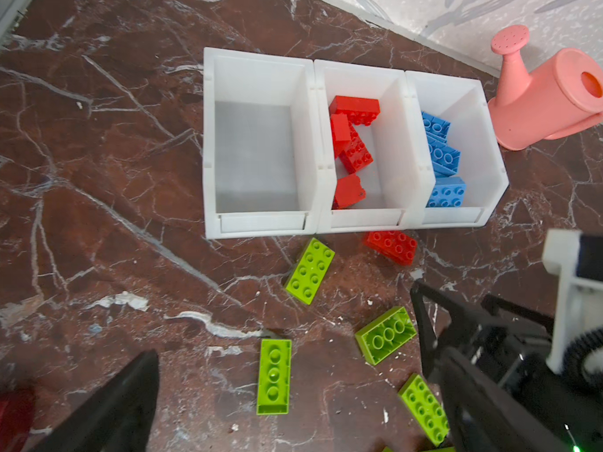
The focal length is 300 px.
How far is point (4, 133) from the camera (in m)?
0.311
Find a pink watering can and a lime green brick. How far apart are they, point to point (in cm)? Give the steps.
Pink watering can: pixel (553, 101), depth ≈ 40.7 cm
Lime green brick: pixel (389, 333), depth ≈ 34.1 cm
Gap in the image plane ≈ 36.5 cm
Depth gap = 40.7 - 34.1 = 6.6 cm
Distance = sqrt(gap in the image plane^2 + depth gap^2) = sqrt(36.5^2 + 6.6^2) = 37.1 cm
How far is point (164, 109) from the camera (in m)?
0.363
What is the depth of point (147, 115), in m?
0.356
